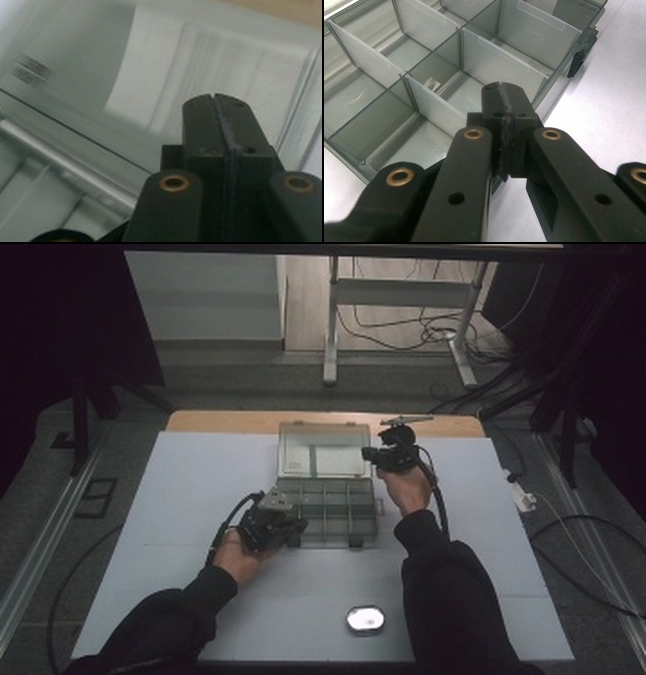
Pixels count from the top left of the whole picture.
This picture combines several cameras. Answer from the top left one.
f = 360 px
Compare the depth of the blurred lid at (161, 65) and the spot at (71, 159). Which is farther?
blurred lid at (161, 65)
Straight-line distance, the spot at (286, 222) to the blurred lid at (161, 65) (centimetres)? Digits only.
18.7
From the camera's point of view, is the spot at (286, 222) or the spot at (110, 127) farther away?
spot at (110, 127)
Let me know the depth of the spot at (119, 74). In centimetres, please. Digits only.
24.6
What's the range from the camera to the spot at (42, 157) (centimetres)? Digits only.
17.6
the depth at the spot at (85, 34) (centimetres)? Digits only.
27.4
